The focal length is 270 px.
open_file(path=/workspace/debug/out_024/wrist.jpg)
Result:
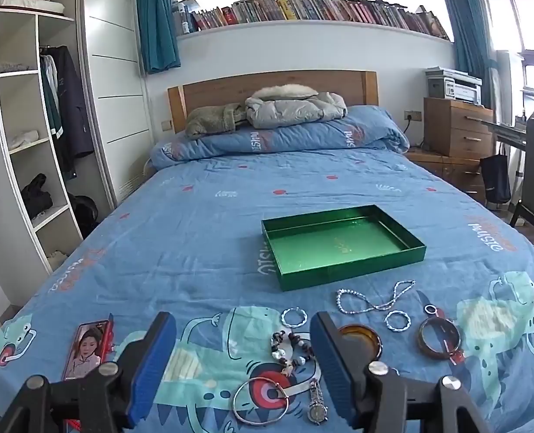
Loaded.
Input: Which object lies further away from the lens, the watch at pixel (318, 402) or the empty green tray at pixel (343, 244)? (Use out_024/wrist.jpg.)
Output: The empty green tray
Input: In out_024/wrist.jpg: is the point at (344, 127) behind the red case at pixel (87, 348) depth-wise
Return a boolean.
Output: True
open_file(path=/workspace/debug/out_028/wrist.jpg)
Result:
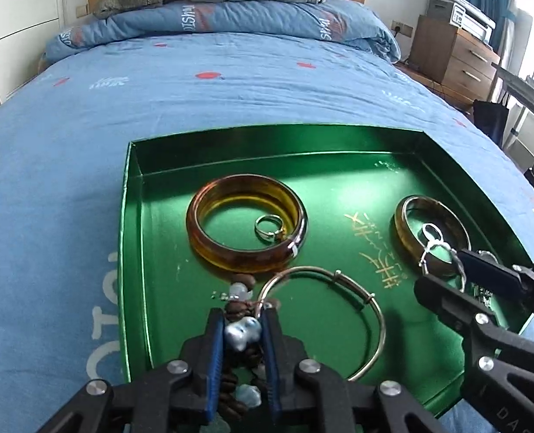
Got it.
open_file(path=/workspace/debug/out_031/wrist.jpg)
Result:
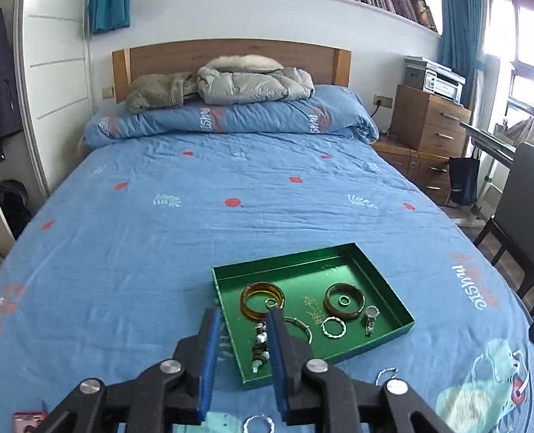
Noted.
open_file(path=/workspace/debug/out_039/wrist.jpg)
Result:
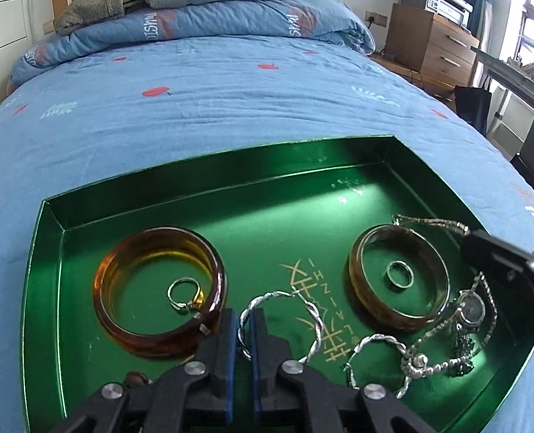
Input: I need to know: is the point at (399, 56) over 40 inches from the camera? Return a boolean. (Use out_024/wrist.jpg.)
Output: True
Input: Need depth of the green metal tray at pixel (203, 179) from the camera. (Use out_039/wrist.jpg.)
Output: About 7.2 inches
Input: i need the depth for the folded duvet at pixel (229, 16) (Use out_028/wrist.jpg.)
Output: About 31.9 inches
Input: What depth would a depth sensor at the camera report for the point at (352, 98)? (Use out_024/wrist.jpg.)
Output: About 70.7 inches
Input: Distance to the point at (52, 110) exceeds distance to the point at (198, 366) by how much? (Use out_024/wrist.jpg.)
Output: About 25.9 inches
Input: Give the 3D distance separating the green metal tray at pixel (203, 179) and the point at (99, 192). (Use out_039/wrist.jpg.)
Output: About 2.9 inches
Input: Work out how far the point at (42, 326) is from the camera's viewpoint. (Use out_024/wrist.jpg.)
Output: About 14.8 inches
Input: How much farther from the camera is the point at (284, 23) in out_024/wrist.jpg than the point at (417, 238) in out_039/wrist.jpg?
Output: 57.8 inches
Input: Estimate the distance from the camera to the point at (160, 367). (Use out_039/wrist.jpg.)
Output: About 4.2 inches
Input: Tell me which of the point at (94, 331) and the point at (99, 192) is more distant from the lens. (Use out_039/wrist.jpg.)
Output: The point at (99, 192)
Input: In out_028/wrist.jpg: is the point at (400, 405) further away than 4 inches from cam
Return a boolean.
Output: False
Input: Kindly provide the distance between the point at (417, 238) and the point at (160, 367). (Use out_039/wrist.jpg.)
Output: About 7.0 inches
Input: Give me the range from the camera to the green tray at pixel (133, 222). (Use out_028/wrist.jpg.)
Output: About 5.6 inches
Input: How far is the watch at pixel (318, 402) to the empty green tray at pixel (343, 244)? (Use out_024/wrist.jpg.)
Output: About 13.7 inches
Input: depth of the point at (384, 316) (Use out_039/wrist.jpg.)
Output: About 5.1 inches
